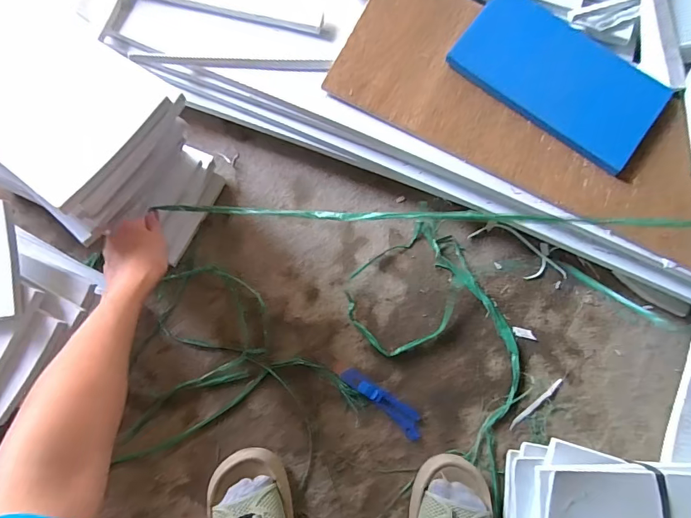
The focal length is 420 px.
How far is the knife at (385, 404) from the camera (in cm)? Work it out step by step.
Edges: (343, 371), (420, 437)
Physical size parallel to the image plane ≈ 14.2 cm
Size in pixels = √((420 − 343)² + (437 − 371)²) = 101 px
Distance from the camera = focal length × physical size ÷ size in pixels = 420 × 14.2 ÷ 101 = 59.0 cm
